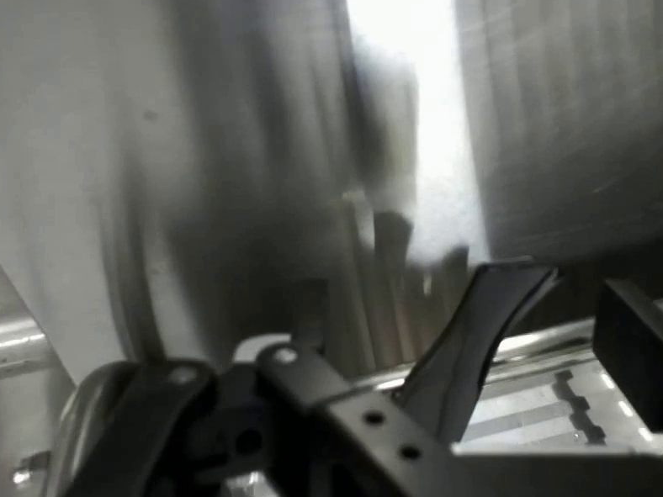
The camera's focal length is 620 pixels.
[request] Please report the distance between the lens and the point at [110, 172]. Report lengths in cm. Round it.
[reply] 18
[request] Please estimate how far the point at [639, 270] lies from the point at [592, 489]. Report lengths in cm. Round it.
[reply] 19
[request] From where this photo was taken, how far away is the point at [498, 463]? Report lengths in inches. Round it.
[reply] 4
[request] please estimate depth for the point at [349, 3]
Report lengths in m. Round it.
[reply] 0.17
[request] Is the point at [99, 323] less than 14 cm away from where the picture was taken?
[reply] No.
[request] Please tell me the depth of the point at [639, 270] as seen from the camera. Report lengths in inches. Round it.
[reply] 10
